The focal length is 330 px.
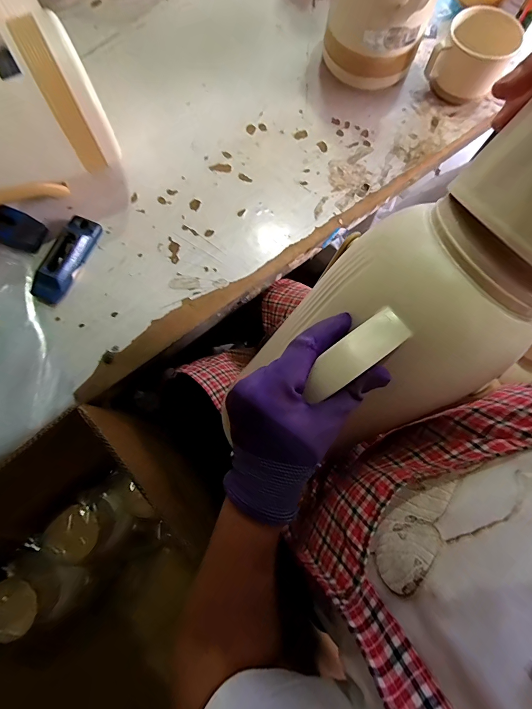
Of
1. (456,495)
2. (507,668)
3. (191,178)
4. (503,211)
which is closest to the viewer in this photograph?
(507,668)

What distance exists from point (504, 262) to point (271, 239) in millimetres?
361

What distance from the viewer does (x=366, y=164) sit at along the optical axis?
1.763 feet

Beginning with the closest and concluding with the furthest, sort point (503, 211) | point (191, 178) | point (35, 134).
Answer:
point (503, 211) → point (35, 134) → point (191, 178)

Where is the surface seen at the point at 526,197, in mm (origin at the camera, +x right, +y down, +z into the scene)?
(134, -81, 169)

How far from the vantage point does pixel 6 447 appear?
1.322 ft

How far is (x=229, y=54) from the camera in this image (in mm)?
584

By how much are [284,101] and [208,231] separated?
0.283 metres

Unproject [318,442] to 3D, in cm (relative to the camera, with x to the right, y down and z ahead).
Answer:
(3.4, 5.7, 21.4)

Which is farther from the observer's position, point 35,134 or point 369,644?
point 35,134

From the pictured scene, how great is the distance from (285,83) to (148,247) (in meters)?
0.386

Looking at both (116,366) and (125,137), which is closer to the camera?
(116,366)

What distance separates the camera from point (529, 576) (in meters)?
0.156

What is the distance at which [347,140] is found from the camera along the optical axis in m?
0.547

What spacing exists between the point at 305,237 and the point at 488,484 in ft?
1.305

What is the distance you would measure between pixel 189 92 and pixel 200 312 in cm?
39.5

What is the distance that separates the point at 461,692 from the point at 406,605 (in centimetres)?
4.4

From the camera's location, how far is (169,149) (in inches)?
20.91

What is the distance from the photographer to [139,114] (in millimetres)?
541

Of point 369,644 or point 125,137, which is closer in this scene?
point 369,644

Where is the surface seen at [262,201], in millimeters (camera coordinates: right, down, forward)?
(-6, -239, 515)

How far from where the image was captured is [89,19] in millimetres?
582

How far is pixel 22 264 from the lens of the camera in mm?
467
